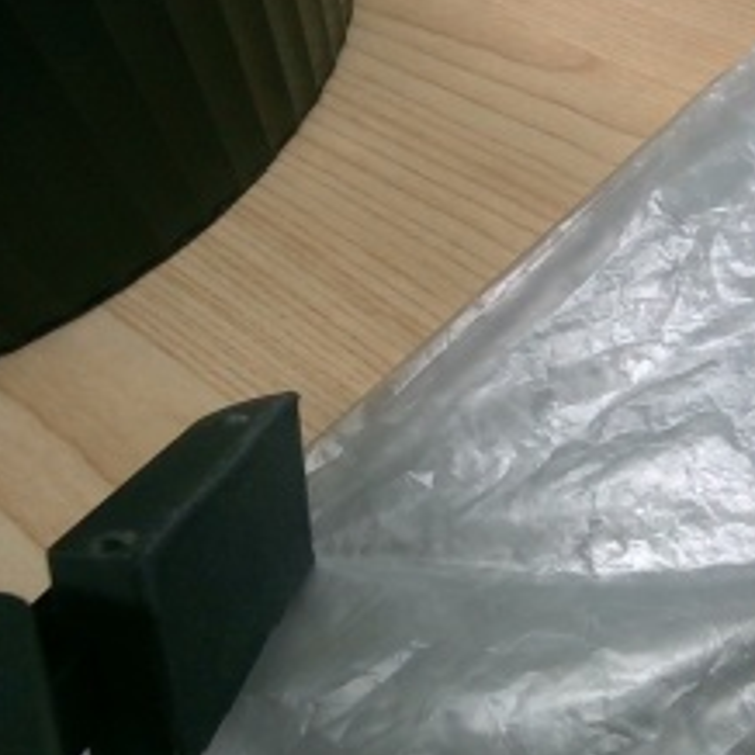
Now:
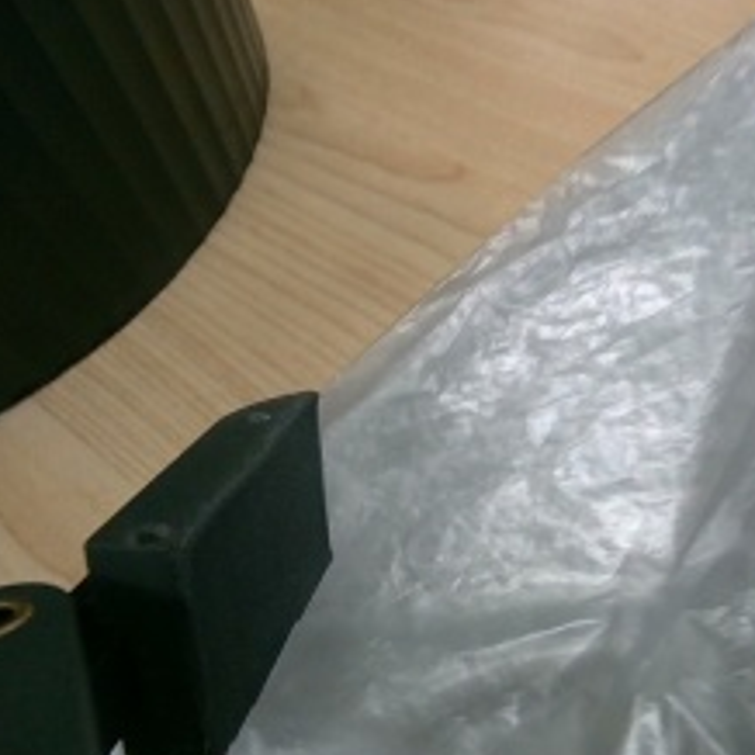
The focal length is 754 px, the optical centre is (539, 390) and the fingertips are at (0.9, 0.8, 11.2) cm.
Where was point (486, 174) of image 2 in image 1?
[624, 66]
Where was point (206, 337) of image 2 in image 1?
[311, 239]
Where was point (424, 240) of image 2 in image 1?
[560, 135]
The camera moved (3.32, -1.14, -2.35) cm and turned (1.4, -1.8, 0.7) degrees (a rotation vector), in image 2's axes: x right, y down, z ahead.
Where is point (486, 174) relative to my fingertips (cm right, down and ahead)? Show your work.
Same point in image 1: (624, 66)
Lens distortion: small
Corrected for the turn = (624, 66) rotated by (-1.4, 1.8, -0.7) degrees = (643, 85)
Parallax in x = 643 − 486 = 157 px
Pixels from centre = 643 − 539 = 104 px
Depth = (focal length × move right − pixels from centre × move ahead) / parallax = (754 × 3.32 − 104 × (-2.35)) / 157 = (2503.28 − (-244.4)) / 157 = 2747.68 / 157 = 17.5 cm
Right of the camera = (x − centre x) × depth / focal length = (486 − 539) × 17.5 / 754 = -1.2 cm
Down from the camera = (y − centre y) × depth / focal length = (174 − 390) × 17.5 / 754 = -5.0 cm
Offset = (right, down, depth) − fingertips = (-1.2, -5.0, 17.5) − (0.9, 0.8, 11.2) = (-2.1, -5.8, 6.3) cm
Between the fingers? no
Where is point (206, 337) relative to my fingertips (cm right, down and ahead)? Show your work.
Same point in image 1: (311, 239)
Lens distortion: small
Corrected for the turn = (311, 239) rotated by (-1.4, 1.8, -0.7) degrees = (336, 262)
Parallax in x = 336 − 206 = 130 px
Pixels from centre = 336 − 539 = -203 px
Depth = (focal length × move right − pixels from centre × move ahead) / parallax = (754 × 3.32 − (-203) × (-2.35)) / 130 = (2503.28 − 477.05) / 130 = 2026.23 / 130 = 15.6 cm
Right of the camera = (x − centre x) × depth / focal length = (206 − 539) × 15.6 / 754 = -6.9 cm
Down from the camera = (y − centre y) × depth / focal length = (337 − 390) × 15.6 / 754 = -1.1 cm
Offset = (right, down, depth) − fingertips = (-6.9, -1.1, 15.6) − (0.9, 0.8, 11.2) = (-7.8, -1.9, 4.4) cm
Between the fingers? no
